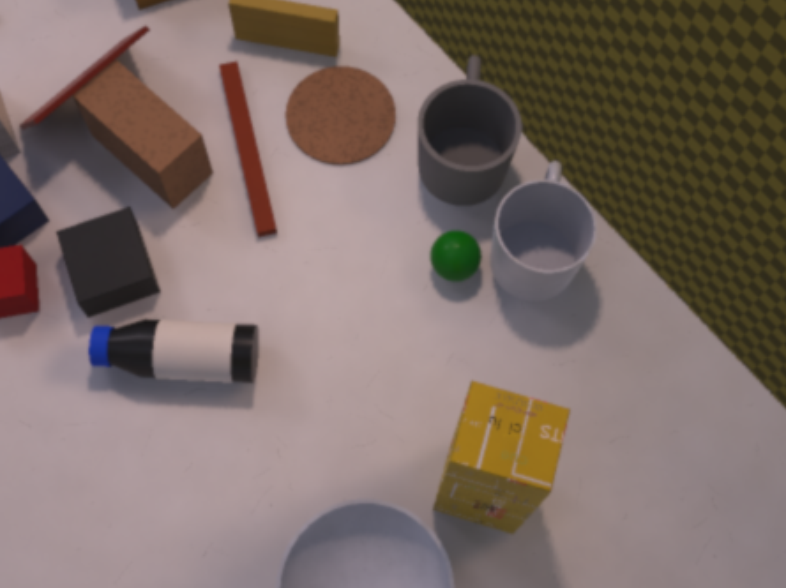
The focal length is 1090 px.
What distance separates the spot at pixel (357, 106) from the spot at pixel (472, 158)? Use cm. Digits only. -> 10.6
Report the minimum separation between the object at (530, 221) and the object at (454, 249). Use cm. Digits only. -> 0.8
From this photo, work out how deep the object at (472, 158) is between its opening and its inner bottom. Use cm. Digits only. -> 6.3
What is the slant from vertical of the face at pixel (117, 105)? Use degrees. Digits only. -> 90
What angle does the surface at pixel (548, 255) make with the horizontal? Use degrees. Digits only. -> 0
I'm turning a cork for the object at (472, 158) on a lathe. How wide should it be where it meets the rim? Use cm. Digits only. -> 7.1
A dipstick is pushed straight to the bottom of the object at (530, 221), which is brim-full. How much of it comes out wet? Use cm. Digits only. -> 6.5
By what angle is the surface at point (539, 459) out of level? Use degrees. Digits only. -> 0
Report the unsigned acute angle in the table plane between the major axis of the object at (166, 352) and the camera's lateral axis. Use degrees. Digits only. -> 3
